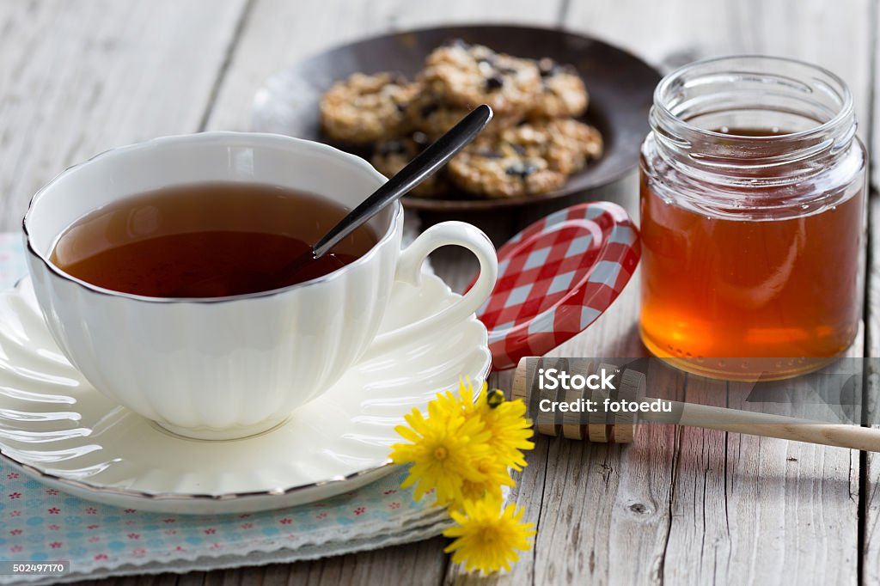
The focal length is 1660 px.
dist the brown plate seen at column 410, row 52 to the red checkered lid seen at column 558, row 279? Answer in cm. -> 20.1cm.
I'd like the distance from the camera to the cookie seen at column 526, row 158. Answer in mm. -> 593mm.
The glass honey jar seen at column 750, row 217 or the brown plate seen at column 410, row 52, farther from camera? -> The brown plate.
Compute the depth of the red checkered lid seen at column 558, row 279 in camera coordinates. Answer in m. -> 0.502m.
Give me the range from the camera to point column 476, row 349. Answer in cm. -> 45.5cm.
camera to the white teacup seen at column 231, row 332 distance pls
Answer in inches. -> 16.0in.
